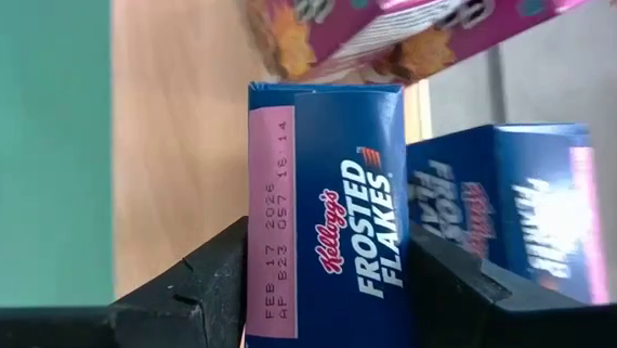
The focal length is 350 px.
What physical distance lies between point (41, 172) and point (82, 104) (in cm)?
4.9

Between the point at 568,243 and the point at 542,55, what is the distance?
1.89m

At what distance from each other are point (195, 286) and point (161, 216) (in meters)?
0.14

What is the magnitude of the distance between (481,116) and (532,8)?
148.1cm

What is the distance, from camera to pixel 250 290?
8.3 centimetres

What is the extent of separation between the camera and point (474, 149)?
0.12m

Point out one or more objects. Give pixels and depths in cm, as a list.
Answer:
- shelf (178, 144): 19.8 cm

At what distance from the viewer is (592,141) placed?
1712mm

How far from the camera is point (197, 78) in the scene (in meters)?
0.20

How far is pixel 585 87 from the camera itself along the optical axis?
1.72 meters

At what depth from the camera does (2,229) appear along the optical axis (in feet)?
0.66

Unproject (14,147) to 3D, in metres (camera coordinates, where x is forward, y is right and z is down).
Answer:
(0.206, -0.178, -0.016)

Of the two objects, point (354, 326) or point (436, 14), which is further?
point (436, 14)

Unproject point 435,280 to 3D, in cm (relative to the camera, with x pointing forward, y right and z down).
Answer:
(7.6, 2.7, 2.3)

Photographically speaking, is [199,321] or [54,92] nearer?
[199,321]

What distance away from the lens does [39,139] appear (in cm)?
21.1

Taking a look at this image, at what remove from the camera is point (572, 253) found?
0.12 metres

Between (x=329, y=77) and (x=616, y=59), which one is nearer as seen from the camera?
(x=329, y=77)
